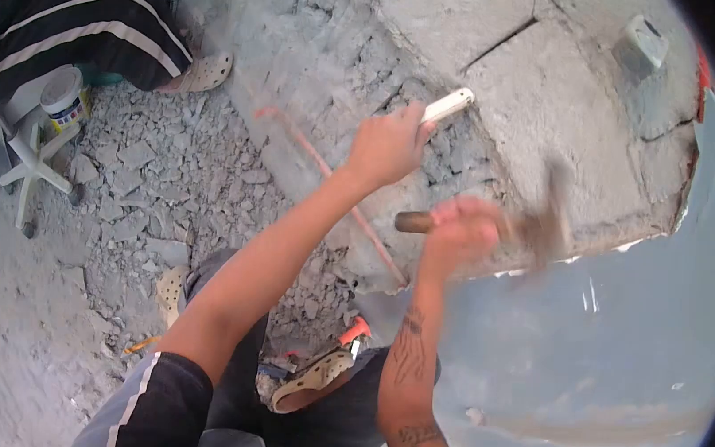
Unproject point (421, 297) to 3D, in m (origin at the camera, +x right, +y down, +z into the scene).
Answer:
(0.084, 0.094, 0.338)

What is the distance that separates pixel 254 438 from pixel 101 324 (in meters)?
0.603

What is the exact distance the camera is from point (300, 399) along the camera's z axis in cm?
60.3

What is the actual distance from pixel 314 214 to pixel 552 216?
0.245m

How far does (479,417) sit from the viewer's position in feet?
2.070

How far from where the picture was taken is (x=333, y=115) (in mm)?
555

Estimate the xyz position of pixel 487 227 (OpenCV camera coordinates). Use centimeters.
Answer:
(12.9, 0.2, 24.9)

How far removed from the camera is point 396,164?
0.333 m

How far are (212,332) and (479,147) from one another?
43.4 centimetres

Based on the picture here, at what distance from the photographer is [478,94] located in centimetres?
32.2

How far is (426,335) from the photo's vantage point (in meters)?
0.336

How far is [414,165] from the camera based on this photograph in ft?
1.141

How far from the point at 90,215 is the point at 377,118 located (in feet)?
2.702

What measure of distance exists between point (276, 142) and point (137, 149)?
0.428m

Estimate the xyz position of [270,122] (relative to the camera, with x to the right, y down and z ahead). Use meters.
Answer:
(-0.230, -0.276, 0.677)

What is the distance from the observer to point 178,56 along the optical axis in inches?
19.47

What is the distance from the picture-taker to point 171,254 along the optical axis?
607mm

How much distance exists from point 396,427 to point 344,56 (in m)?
0.635
